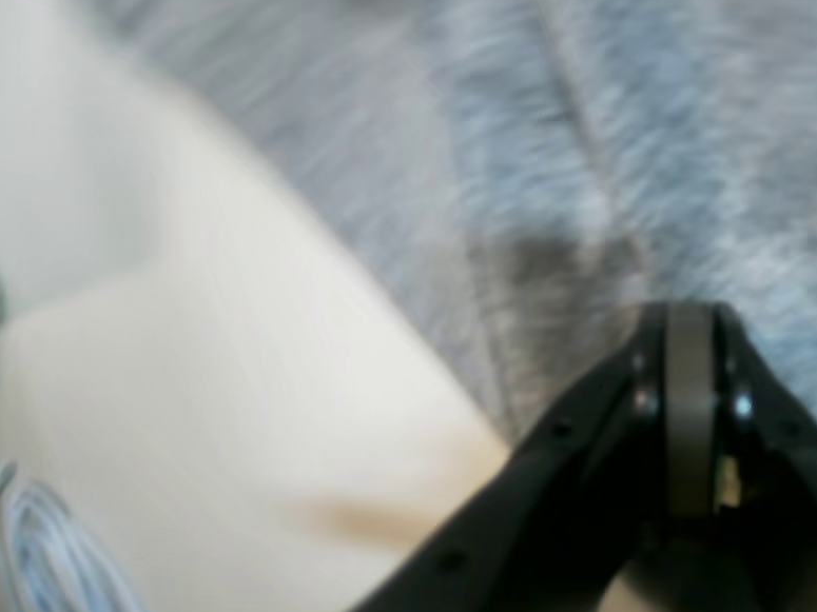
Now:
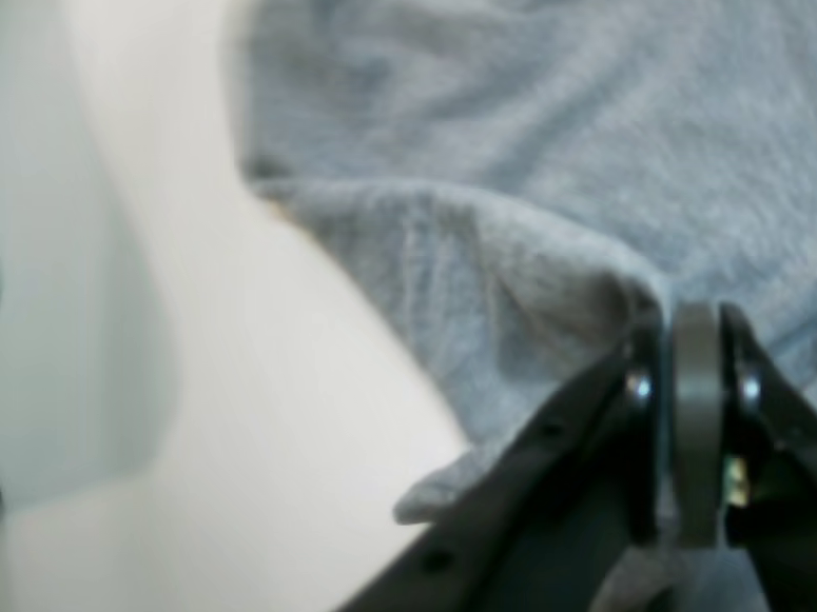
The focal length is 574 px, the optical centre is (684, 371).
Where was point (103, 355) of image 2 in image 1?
[66, 31]
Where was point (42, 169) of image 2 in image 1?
out of view
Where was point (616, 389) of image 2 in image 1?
on the gripper
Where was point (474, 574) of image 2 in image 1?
on the gripper
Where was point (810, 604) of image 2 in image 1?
on the gripper
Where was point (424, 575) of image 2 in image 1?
on the gripper
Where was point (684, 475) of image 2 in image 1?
on the gripper
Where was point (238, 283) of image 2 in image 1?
out of view
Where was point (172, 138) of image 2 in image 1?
out of view
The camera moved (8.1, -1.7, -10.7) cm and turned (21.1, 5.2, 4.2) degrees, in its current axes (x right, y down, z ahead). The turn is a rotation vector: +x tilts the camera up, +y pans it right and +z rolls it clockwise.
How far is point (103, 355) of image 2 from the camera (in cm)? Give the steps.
Match in image 1: (66, 31)
Lens distortion: too large to triangulate
Estimated depth ≈ 28.6 cm
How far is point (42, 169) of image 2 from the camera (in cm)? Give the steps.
Match in image 1: out of view, so can't triangulate
Estimated depth ≈ 30.0 cm
